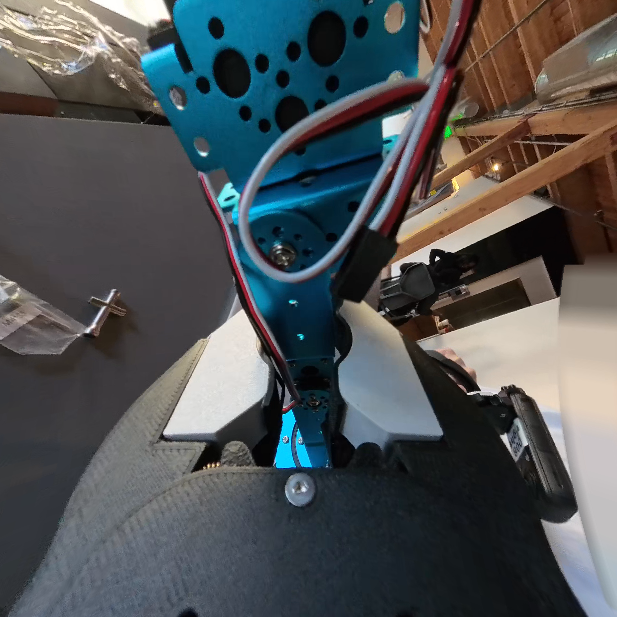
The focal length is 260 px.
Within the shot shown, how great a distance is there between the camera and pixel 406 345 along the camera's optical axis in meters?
0.090

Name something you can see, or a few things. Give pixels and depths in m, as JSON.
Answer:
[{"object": "cross wrench", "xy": [104, 311], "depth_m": 0.212}, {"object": "dark table", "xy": [100, 217], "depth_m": 0.247}, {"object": "blue bracket", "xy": [293, 310], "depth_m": 0.086}]

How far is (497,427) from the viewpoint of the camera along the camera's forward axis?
0.283 meters

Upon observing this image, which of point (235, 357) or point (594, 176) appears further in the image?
point (594, 176)

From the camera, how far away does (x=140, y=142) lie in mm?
322

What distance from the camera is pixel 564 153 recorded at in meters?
2.217

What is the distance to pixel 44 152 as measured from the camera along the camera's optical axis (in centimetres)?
23.1

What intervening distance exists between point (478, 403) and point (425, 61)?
6.686 meters

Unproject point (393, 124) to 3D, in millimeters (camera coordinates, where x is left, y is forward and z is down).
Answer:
(-34, 104, -74)

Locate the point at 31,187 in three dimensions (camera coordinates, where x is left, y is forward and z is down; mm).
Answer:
(228, 213, -100)

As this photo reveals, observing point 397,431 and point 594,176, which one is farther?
point 594,176

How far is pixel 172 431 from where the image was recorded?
6.4 centimetres

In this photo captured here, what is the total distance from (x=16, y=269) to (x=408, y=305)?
3631mm

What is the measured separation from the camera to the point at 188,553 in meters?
0.042

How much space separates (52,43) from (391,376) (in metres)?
0.463

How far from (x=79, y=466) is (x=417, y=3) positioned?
0.265 m

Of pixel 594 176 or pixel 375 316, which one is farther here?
pixel 594 176

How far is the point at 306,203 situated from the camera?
0.206 ft
